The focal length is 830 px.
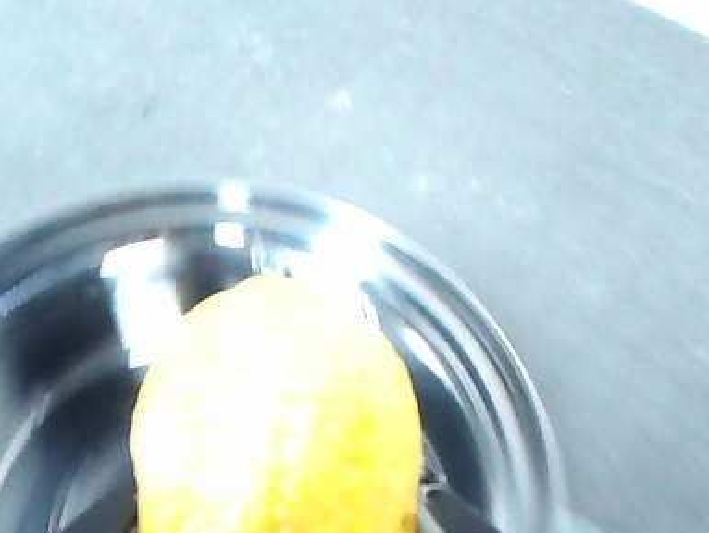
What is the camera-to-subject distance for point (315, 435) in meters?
0.093

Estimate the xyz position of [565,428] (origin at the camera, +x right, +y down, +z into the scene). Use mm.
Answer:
(107, 83, 434)

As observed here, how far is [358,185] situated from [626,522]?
0.235 meters

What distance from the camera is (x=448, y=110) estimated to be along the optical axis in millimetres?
545

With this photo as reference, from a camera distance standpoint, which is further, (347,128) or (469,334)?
(347,128)

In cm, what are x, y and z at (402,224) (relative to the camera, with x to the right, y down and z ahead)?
(2.8, -2.4, 49.3)

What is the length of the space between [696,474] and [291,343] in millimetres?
383

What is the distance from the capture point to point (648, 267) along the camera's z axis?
49.3 cm

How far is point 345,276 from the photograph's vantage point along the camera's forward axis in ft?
1.041

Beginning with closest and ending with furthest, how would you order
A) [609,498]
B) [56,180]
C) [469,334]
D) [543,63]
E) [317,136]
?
[469,334] < [609,498] < [56,180] < [317,136] < [543,63]

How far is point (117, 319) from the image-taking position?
335 millimetres

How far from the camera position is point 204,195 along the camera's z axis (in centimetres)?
31.7

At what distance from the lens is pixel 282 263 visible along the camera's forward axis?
32.4cm

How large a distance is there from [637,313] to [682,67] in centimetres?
19.8

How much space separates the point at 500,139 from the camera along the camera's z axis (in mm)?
536

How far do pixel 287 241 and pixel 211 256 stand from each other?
1.24 inches

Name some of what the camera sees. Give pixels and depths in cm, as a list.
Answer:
- corn (273,491): 8.9 cm
